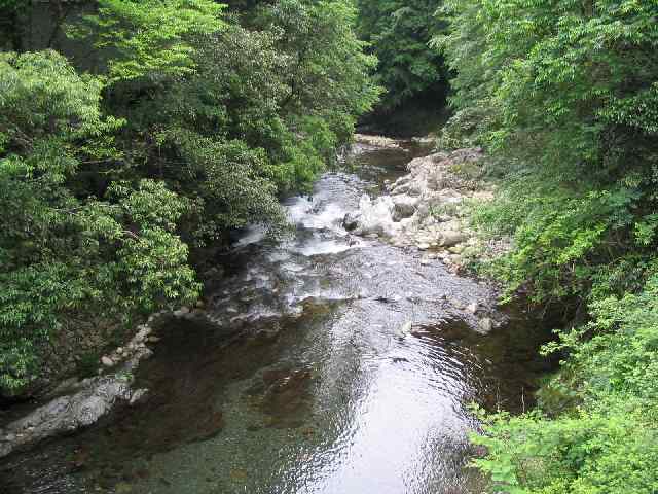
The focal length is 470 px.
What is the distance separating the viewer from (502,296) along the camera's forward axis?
11039mm

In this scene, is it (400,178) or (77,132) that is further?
(400,178)

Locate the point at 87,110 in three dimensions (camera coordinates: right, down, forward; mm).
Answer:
(-3720, -2102, 7238)

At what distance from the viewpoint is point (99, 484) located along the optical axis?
279 inches

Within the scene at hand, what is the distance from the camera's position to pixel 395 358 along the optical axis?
1022 cm

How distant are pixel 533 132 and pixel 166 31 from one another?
7.97 metres

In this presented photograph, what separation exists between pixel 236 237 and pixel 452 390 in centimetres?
1016

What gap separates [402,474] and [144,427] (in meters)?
4.53

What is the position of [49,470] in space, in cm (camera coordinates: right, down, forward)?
(-436, 349, 733)

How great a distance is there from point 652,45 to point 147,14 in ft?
29.8

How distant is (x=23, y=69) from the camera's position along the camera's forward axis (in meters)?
6.93

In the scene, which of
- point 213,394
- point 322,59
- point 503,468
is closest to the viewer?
point 503,468

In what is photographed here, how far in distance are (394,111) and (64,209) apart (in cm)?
3585

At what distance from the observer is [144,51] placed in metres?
9.97

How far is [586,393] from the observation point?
652cm

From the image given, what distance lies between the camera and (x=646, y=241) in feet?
22.6

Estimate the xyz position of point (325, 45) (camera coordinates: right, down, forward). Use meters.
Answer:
(-0.13, -7.22, 16.84)

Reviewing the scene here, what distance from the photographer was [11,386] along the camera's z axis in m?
6.60

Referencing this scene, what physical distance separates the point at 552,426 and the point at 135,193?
769cm

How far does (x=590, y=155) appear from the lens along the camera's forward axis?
26.6 ft

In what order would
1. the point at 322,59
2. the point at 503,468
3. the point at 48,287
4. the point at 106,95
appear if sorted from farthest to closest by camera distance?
the point at 322,59
the point at 106,95
the point at 48,287
the point at 503,468

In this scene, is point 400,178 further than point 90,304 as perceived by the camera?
Yes

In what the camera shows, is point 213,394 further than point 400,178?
No
